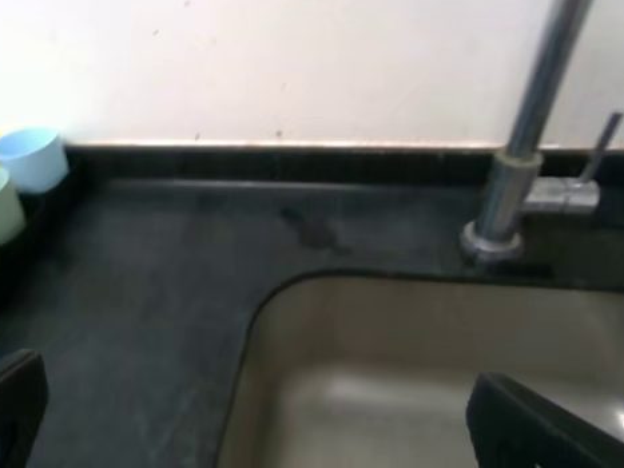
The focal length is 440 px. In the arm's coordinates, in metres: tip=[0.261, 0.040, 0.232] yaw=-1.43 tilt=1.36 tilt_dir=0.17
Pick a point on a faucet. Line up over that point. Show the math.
Faucet: pixel (533, 121)
Going straight down, the gripper lands: below the image
Gap right in the image ≈ 0.202 m
Gap up in the image ≈ 0.268 m
Image right, in the arm's axes = (cos(yaw), sin(yaw)) = (cos(-1.43), sin(-1.43)) = (0.140, -0.990)
Image up, in the arm's axes = (-sin(yaw), cos(yaw)) = (0.990, 0.140)
Move = gap right × image right + gap up × image up = 0.202 × (0.140, -0.990) + 0.268 × (0.990, 0.140) = (0.294, -0.162) m
Goal = tip + move = (0.261, 0.040) + (0.294, -0.162) = (0.555, -0.122) m
Distance to move = √(0.294² + (-0.162)²) = 0.336 m
Already lined up (within 0.02 m)? 0.336 ≥ 0.02, so no
